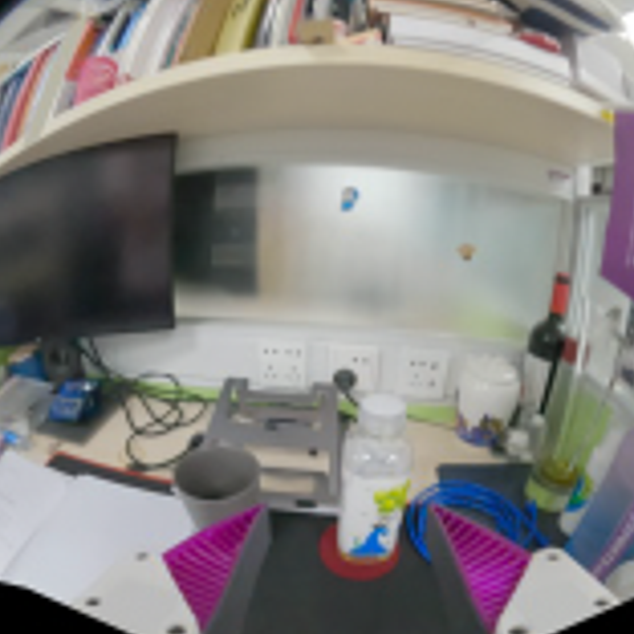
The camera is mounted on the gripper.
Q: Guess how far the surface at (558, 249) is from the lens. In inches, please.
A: 20.0 inches
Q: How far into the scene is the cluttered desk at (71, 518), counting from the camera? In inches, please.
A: 12.3 inches
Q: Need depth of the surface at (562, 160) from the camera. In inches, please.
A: 16.9 inches
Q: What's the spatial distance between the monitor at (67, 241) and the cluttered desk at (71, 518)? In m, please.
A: 0.427 metres
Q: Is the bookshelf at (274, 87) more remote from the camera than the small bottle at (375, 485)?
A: yes
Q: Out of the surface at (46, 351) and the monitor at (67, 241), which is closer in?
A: the monitor at (67, 241)
